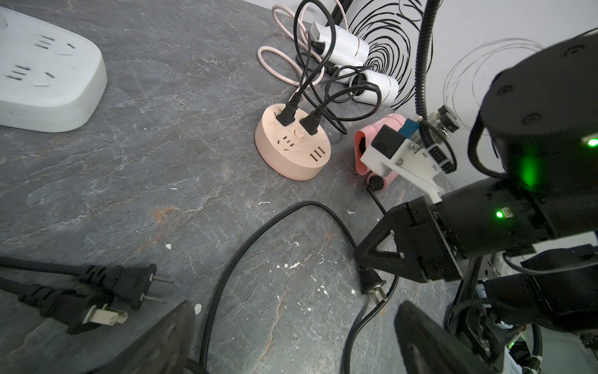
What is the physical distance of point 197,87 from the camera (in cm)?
28.2

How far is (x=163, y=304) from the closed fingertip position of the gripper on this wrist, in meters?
0.122

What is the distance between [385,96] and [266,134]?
0.387 meters

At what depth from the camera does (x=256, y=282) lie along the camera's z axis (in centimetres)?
19.6

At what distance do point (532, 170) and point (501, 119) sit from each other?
34mm

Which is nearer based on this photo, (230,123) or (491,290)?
(230,123)

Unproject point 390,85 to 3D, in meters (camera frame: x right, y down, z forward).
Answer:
(0.226, -0.234, 0.506)

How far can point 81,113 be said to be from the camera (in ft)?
0.590

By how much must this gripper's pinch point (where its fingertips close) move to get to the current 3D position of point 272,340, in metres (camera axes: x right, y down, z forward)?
(-0.021, 0.071, 0.084)

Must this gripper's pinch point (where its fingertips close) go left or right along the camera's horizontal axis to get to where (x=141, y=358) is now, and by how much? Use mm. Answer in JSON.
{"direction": "left", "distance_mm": 47}

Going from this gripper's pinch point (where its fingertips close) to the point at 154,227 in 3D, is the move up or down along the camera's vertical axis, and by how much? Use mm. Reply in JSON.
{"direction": "up", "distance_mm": 20}

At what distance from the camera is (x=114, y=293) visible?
13.9 cm

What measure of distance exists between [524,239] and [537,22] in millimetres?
557

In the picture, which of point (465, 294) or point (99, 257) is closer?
point (99, 257)

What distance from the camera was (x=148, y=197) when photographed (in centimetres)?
18.7

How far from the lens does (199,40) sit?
1.094ft

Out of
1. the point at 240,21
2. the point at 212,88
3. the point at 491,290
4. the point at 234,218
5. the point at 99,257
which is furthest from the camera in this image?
the point at 240,21

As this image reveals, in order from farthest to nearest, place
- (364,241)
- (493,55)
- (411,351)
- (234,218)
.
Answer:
(493,55), (364,241), (234,218), (411,351)

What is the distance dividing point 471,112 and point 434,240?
0.546 meters

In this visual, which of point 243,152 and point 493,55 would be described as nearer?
point 243,152

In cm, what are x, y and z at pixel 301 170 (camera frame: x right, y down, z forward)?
(0.7, -2.3, 27.0)

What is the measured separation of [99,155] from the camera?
0.606 ft

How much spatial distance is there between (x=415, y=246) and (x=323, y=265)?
9.9 cm

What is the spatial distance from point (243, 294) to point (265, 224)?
0.220 ft

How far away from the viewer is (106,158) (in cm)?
18.6

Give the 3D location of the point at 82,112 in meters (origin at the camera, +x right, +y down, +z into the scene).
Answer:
(-0.186, -0.062, 0.181)

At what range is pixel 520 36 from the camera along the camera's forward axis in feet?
1.476
